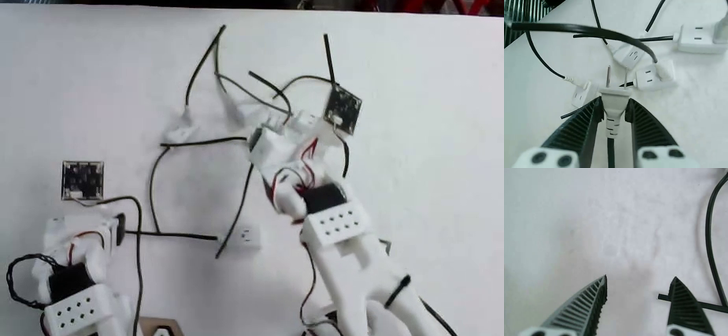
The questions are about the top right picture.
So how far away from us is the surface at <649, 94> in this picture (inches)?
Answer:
It's about 8.3 inches away.
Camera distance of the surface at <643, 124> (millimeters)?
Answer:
About 102 millimeters.
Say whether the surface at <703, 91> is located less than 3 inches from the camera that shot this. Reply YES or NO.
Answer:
NO.
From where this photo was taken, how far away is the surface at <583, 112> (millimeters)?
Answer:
It's about 113 millimeters away.
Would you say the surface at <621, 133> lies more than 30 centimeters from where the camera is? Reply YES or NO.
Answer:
NO.
